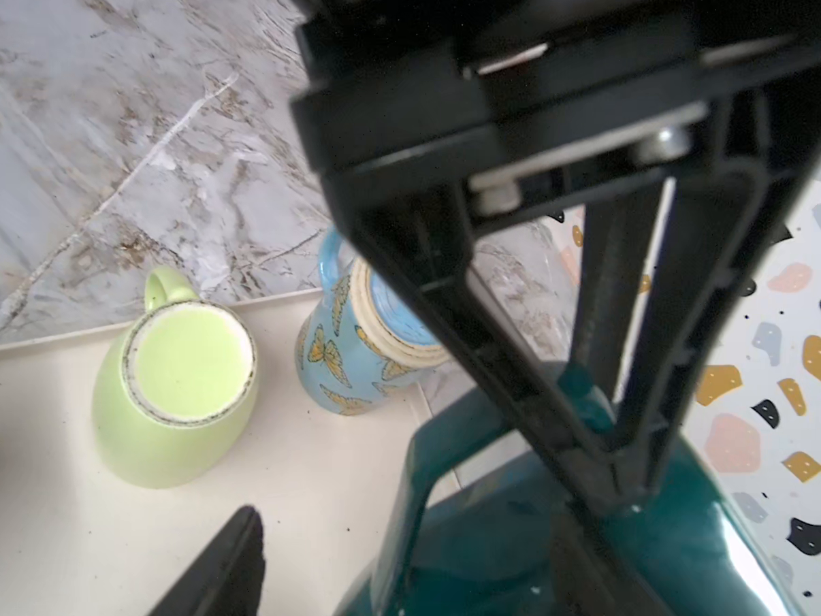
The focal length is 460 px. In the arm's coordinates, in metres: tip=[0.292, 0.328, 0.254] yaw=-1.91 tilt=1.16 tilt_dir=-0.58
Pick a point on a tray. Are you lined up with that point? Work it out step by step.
Tray: at (58, 549)
Going straight down, the gripper lands at: (404, 528)
Gap right in the image: about -0.073 m
Gap up in the image: about 0.015 m (as if seen from straight overhead; perspective puts the point's pixel below the landing spot)
Image right, in the arm's axes = (cos(yaw), sin(yaw)) = (cos(-1.91), sin(-1.91)) = (-0.333, -0.943)
Image up, in the arm's axes = (-sin(yaw), cos(yaw)) = (0.943, -0.333)
Move = gap right * image right + gap up * image up = -0.073 * (-0.333, -0.943) + 0.015 * (0.943, -0.333) = (0.038, 0.064) m
Goal = tip + move = (0.292, 0.328) + (0.038, 0.064) = (0.330, 0.392) m
Distance to move = sqrt(0.038^2 + 0.064^2) = 0.074 m
Lined up (within 0.02 m)? 0.074 >= 0.02, so no
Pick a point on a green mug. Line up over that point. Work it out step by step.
Green mug: at (176, 376)
Going straight down, the gripper lands at: (404, 528)
Gap right in the image: about -0.045 m
Gap up in the image: about 0.071 m
Image right, in the arm's axes = (cos(yaw), sin(yaw)) = (cos(-1.91), sin(-1.91)) = (-0.333, -0.943)
Image up, in the arm's axes = (-sin(yaw), cos(yaw)) = (0.943, -0.333)
Move = gap right * image right + gap up * image up = -0.045 * (-0.333, -0.943) + 0.071 * (0.943, -0.333) = (0.082, 0.019) m
Goal = tip + move = (0.292, 0.328) + (0.082, 0.019) = (0.374, 0.347) m
Distance to move = sqrt(0.082^2 + 0.019^2) = 0.084 m
Already lined up (within 0.02 m)? 0.084 >= 0.02, so no
